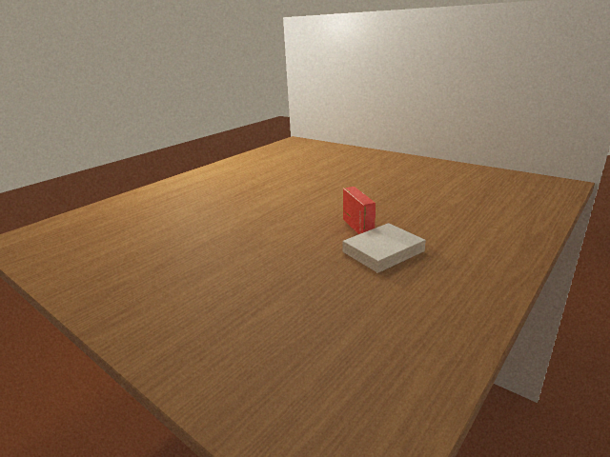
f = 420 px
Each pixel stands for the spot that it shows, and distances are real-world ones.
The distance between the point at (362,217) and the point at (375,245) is 94 millimeters.
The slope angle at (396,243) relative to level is 0 degrees.
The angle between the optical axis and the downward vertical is 64 degrees.
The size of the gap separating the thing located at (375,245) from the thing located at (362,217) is 10 millimeters.
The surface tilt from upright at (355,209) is 0 degrees.
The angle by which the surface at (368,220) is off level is 90 degrees.
